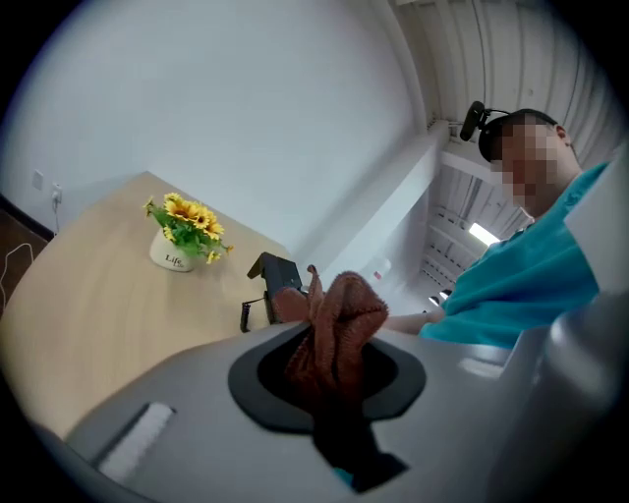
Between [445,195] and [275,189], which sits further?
[445,195]

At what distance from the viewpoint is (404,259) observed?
3161 millimetres

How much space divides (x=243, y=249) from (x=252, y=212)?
1.063 ft

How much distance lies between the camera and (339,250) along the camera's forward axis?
121.8 centimetres

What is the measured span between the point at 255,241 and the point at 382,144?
1.265 m

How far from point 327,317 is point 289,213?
1.007 metres

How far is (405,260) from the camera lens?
3.258 meters

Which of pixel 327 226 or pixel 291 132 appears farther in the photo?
pixel 327 226

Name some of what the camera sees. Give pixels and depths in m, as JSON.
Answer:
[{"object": "cloth", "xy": [334, 330], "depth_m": 0.079}, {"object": "phone", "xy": [275, 271], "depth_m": 0.375}]

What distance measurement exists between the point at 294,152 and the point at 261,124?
245 millimetres

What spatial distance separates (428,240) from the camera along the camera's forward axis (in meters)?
3.627

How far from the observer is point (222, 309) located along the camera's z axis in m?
0.327

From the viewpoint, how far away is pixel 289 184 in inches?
35.04

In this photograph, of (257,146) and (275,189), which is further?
(275,189)

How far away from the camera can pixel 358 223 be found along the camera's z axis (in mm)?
1203

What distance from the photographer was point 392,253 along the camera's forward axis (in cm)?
254.9

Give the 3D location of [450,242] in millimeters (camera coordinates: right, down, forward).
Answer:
(3186, -183, 2832)

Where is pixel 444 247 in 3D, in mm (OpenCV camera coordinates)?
(3399, -74, 3234)
